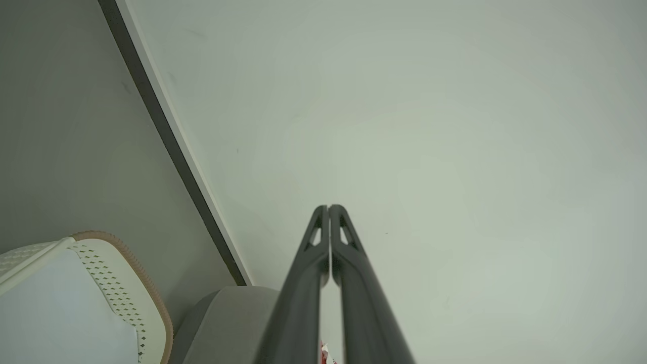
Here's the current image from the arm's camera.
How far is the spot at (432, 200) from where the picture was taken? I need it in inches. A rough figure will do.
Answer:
about 29 in
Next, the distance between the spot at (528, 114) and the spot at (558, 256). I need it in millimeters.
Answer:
about 573 mm
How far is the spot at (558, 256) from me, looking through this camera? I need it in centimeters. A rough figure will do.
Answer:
about 82 cm
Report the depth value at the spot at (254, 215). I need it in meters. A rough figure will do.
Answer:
about 0.80 m
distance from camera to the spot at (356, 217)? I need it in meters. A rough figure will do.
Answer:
about 0.78 m
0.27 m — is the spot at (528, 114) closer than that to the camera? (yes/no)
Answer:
no
